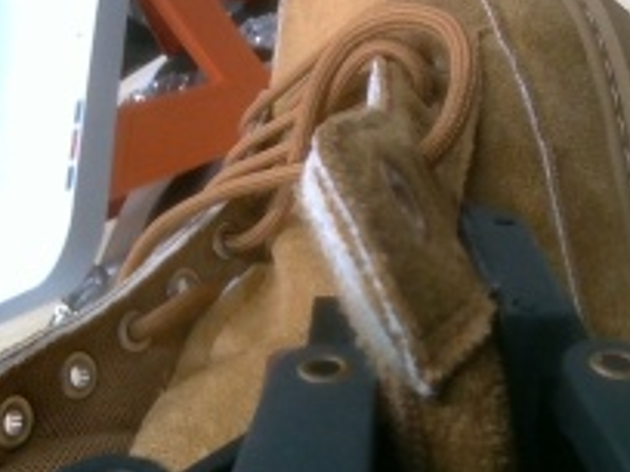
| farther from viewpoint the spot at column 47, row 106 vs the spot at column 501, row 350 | The spot at column 47, row 106 |
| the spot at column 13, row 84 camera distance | 0.31 m |
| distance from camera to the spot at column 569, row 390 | 0.07 m |
